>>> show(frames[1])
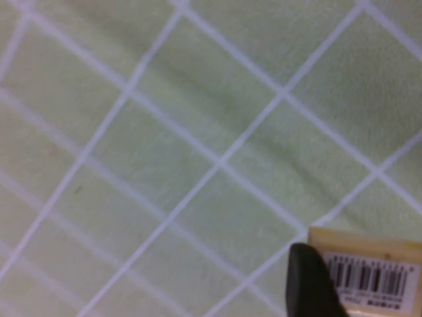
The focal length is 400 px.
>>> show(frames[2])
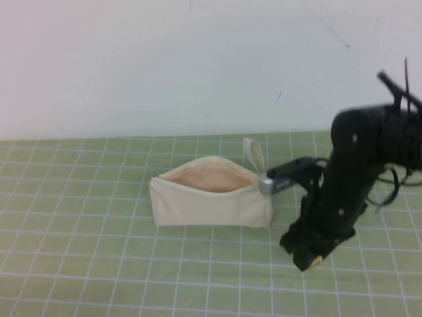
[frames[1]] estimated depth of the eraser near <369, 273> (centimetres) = 11.2
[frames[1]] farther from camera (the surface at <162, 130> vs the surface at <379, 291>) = surface at <162, 130>
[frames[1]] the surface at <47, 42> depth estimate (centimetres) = 17.7
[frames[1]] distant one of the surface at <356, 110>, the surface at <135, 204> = surface at <135, 204>
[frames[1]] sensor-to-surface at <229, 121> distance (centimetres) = 17.3
